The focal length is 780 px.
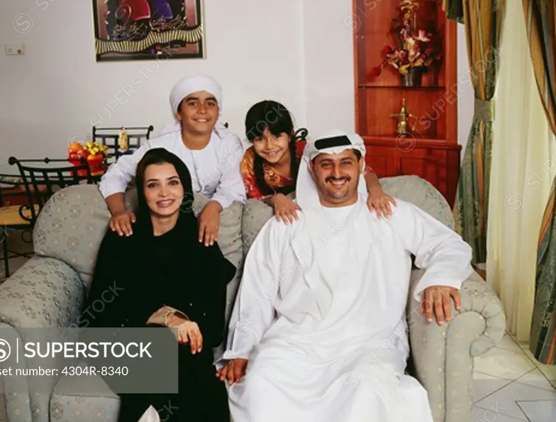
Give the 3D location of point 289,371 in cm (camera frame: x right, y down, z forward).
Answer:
(4, 53, 257)

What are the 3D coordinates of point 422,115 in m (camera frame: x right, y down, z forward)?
(1.12, -0.74, 6.05)

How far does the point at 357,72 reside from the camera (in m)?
6.25

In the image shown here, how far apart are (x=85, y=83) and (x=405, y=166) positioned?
291cm

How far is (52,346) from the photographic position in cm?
272

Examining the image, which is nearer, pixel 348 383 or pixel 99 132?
pixel 348 383

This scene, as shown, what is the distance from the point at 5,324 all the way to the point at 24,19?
4.72 metres

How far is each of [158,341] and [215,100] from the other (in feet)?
3.55

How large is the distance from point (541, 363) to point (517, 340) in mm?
448

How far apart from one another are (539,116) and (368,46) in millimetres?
2627

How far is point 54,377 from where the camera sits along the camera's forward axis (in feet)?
8.81

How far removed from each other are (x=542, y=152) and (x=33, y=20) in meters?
4.68

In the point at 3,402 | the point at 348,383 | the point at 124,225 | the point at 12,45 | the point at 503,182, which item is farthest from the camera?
the point at 12,45

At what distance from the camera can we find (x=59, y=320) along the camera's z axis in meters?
2.84

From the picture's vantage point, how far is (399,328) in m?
2.75

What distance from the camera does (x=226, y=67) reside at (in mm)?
6826

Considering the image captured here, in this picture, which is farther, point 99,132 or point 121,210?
point 99,132

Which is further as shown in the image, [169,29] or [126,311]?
[169,29]

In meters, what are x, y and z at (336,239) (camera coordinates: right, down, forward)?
(0.21, 0.10, 2.85)

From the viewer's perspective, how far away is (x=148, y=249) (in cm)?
284

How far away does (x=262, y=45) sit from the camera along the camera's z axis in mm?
6785

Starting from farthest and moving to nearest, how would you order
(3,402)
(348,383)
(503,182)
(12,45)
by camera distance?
(12,45)
(503,182)
(3,402)
(348,383)

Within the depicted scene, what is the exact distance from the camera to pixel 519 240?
4.08 meters
